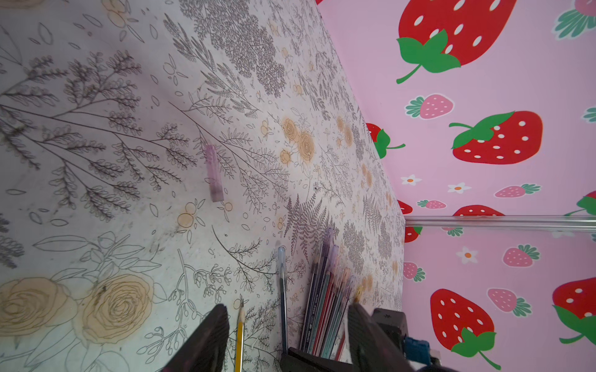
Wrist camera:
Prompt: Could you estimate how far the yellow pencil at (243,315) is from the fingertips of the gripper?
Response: approx 128 millimetres

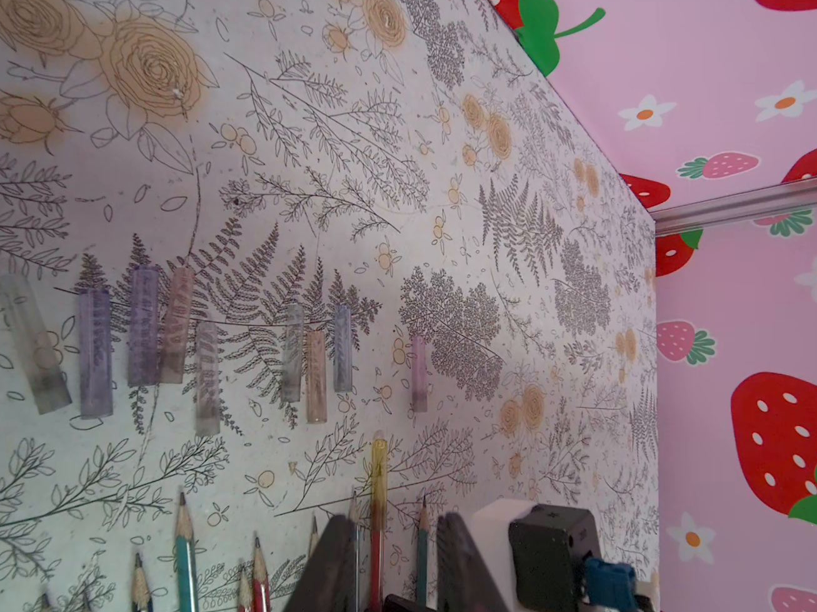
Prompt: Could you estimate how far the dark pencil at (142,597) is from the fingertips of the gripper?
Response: approx 136 millimetres

